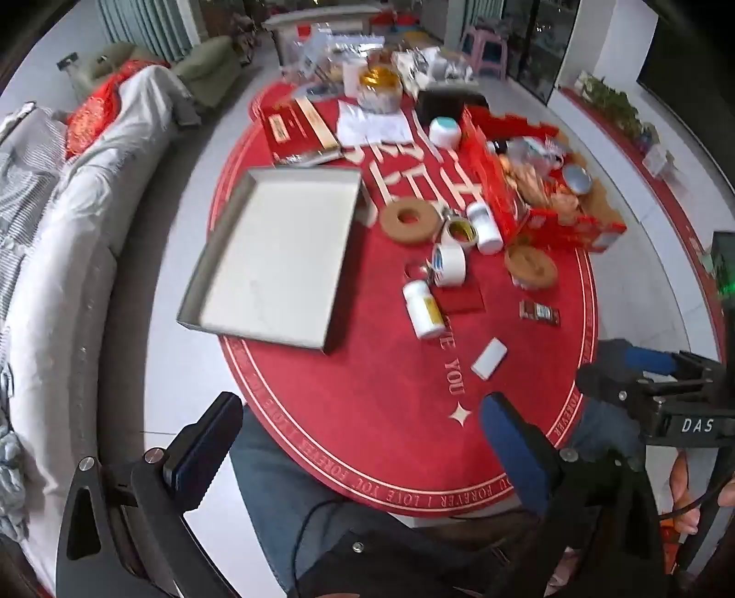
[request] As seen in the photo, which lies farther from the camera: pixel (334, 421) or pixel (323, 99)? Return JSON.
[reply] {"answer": "pixel (323, 99)"}
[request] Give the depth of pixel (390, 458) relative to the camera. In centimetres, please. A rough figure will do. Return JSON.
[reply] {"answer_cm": 29}
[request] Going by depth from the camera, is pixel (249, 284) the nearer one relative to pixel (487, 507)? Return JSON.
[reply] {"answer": false}
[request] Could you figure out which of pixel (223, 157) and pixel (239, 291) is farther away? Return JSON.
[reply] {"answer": "pixel (223, 157)"}
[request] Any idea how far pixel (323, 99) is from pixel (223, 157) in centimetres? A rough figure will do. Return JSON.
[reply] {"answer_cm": 86}
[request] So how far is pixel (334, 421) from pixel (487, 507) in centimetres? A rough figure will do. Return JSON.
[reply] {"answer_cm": 22}
